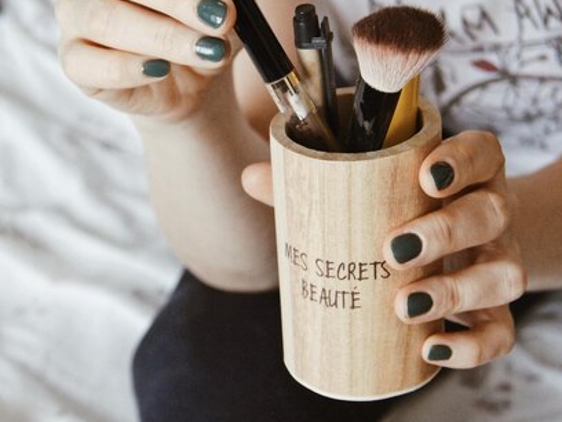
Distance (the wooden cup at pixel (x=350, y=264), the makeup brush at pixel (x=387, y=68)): 0.090 m.
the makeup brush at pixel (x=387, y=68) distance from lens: 0.670 m.
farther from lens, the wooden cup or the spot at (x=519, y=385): The spot at (x=519, y=385).
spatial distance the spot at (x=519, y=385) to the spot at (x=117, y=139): 0.395 m.
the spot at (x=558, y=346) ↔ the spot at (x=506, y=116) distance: 0.145 m.
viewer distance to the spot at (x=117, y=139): 1.268 m.
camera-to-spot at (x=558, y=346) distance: 1.031 m.
